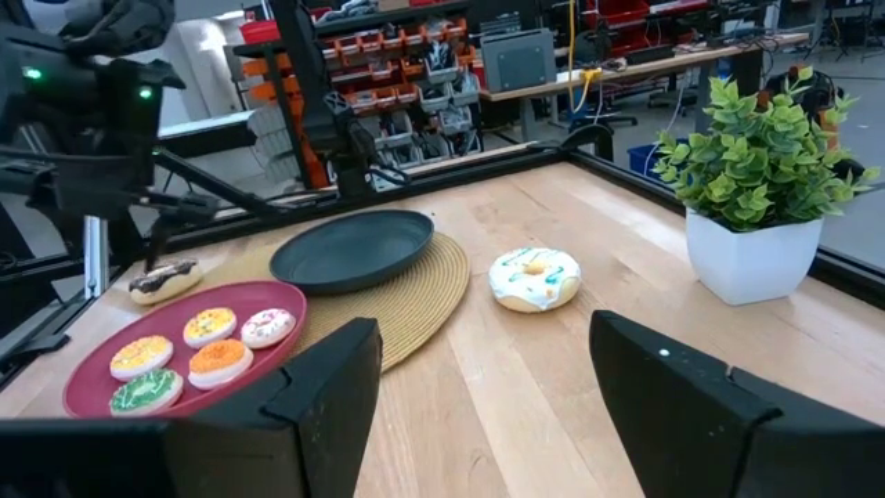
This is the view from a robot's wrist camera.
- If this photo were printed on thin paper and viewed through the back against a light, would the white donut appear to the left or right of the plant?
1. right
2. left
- 1
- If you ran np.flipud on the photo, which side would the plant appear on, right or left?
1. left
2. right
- 2
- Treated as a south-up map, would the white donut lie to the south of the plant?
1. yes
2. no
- 2
